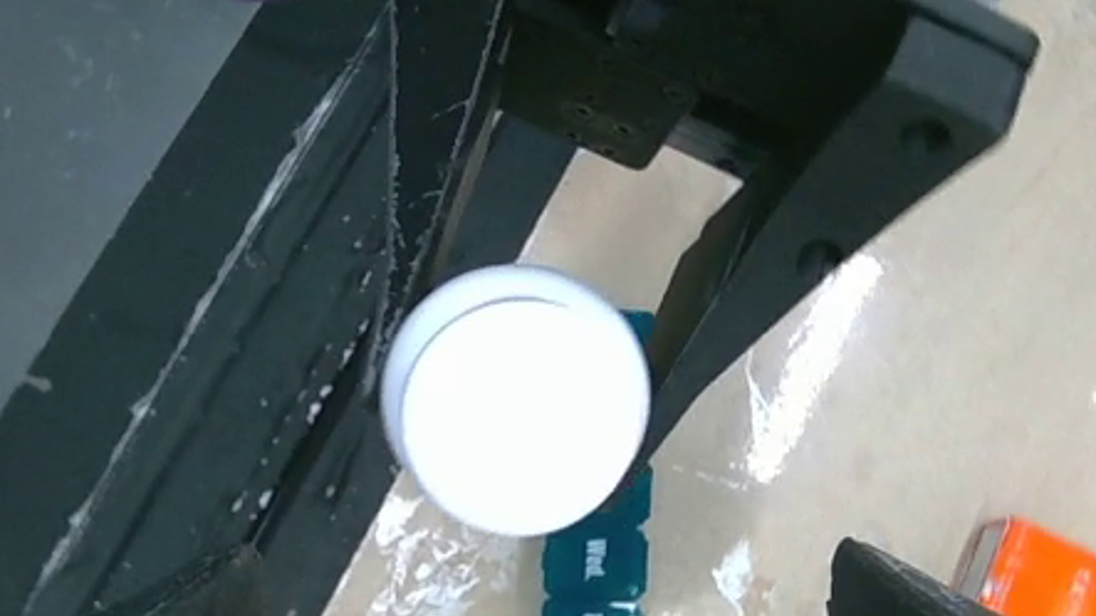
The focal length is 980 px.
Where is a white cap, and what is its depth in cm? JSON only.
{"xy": [515, 384], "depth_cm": 15.6}
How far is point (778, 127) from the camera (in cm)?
20.3
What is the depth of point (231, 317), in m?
0.397
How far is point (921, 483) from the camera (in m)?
0.406
